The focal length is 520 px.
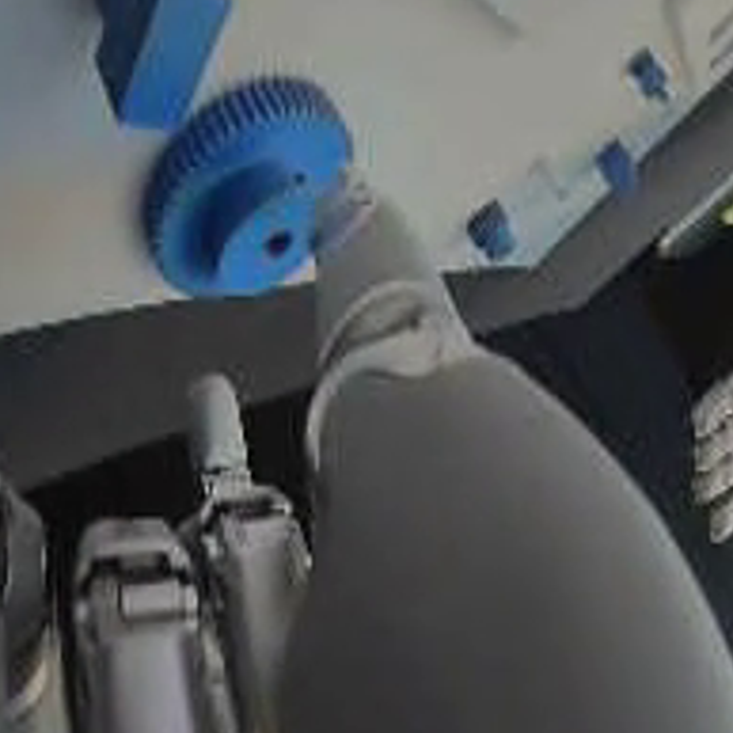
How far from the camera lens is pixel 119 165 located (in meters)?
0.11

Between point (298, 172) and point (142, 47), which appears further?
point (298, 172)

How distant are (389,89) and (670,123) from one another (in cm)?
27.5

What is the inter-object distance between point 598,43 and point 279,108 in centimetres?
14.3

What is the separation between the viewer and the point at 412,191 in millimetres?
209

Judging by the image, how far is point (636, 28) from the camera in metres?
0.19

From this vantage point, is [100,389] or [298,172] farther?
[100,389]

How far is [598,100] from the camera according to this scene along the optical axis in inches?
9.08

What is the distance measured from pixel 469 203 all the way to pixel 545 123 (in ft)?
0.16

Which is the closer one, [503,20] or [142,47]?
[142,47]

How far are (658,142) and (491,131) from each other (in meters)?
0.22

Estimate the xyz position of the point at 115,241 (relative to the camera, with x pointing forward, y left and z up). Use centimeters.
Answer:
(13.2, 6.9, 2.9)

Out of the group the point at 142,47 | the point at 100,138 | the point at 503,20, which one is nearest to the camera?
the point at 142,47

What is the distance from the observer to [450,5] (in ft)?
0.43

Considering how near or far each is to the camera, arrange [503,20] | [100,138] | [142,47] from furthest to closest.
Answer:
[503,20], [100,138], [142,47]

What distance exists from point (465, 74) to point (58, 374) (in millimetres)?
161

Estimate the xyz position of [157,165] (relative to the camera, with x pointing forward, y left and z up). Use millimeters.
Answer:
(120, 51, 41)

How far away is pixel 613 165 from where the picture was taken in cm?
29.3

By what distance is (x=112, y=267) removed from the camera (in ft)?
0.45

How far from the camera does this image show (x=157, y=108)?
0.08 m

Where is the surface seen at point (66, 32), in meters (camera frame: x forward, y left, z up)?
(0.081, 0.055, 0.053)

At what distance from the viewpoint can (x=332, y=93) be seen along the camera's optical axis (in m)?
0.14

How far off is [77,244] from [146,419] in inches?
4.84
